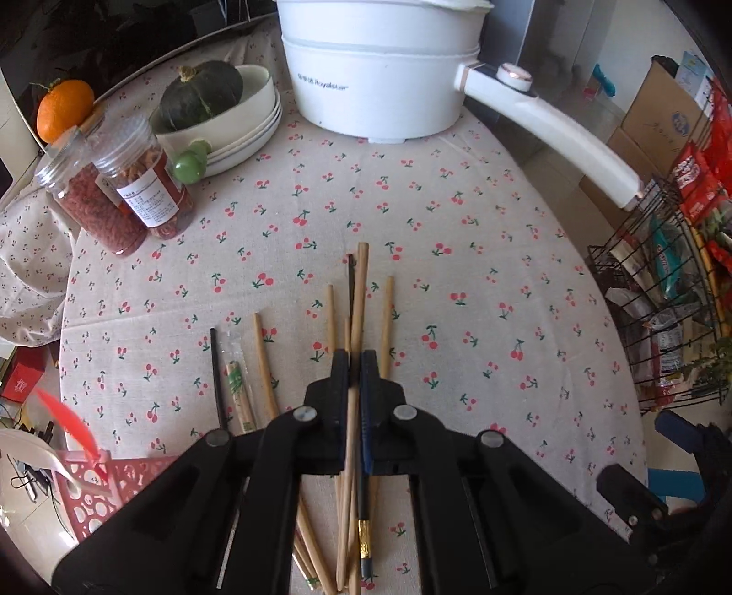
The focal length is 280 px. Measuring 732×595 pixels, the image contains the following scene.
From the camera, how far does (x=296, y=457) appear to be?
0.206ft

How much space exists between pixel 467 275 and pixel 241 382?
195 millimetres

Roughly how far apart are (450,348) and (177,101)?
0.34 meters

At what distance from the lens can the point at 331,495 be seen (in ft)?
0.50

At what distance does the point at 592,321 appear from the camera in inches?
7.69

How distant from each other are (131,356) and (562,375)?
1.225 ft

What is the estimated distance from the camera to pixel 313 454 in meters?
0.07

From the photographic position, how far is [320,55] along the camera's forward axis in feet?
0.62

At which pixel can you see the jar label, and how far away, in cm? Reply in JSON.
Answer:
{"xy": [148, 194], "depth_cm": 18.1}

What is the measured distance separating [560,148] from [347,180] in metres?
0.21

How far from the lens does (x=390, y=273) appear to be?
221 mm

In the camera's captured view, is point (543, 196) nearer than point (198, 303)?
No

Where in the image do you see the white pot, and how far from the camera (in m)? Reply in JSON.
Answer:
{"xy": [379, 77], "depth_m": 0.200}

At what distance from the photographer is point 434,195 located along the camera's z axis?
0.25m

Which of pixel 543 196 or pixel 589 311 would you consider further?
pixel 543 196

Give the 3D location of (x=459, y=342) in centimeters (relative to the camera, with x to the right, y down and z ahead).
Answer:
(7.8, 4.0, 19.7)

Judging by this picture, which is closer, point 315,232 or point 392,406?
point 392,406

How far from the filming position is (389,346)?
197 mm

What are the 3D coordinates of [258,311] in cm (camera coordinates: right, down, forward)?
(-7.4, 1.8, 20.8)
